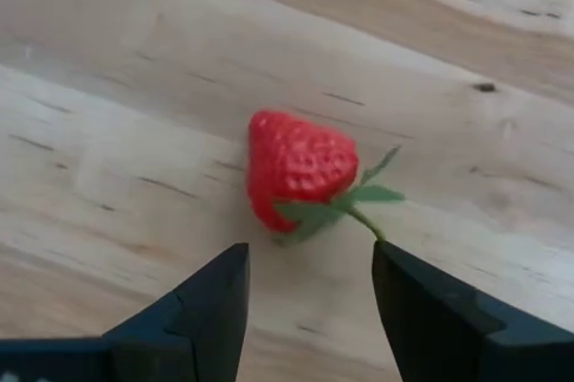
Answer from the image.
Please give the horizontal and the vertical move that line up the jaws with the strawberry at pixel (302,172).
A: left by 0.4cm; up by 2.4cm
B: left by 0.4cm; down by 2.4cm
A
